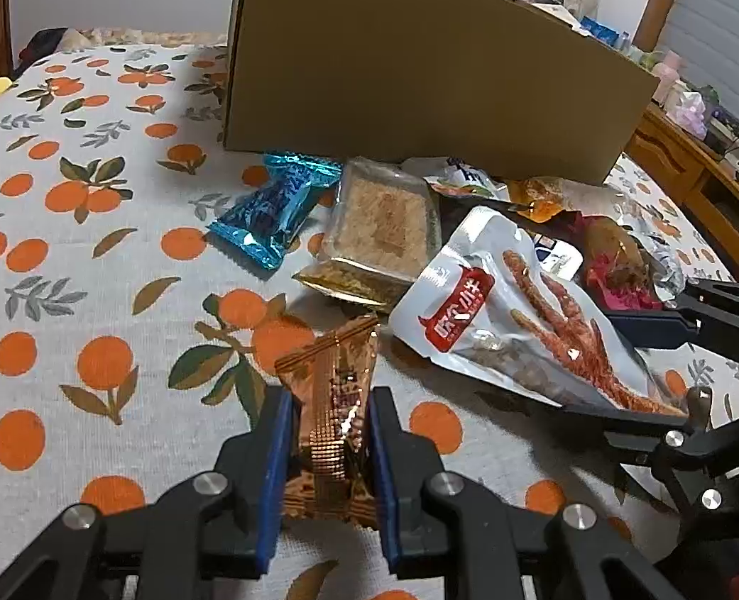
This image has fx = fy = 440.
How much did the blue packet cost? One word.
Unknown.

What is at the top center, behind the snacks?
It is a brown cardboard box.

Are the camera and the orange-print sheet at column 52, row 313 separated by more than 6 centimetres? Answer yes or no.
Yes

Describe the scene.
A dark gripper is closing around a small shiny copper-colored packet on a table covered with an orange-print cloth. Several other packaged snacks lie beyond it, in front of a brown cardboard box. Another black gripper reaches in from the right, and wooden furniture with assorted items stands in the background.

